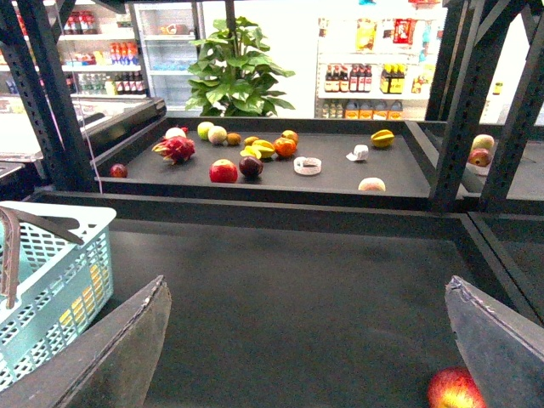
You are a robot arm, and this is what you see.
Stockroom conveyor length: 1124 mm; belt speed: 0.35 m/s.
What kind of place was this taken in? It looks like a grocery store, with a dark produce display and stocked drink shelves behind it.
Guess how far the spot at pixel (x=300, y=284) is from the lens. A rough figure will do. 28 in
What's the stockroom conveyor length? 1124 mm
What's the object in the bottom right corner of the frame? It's a round red and orange fruit that looks like an apple or a peach.
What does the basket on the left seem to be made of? It looks like moulded plastic with a perforated side.
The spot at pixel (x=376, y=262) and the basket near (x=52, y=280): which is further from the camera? The spot at pixel (x=376, y=262)
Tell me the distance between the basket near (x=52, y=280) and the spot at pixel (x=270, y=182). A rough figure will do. 29 in
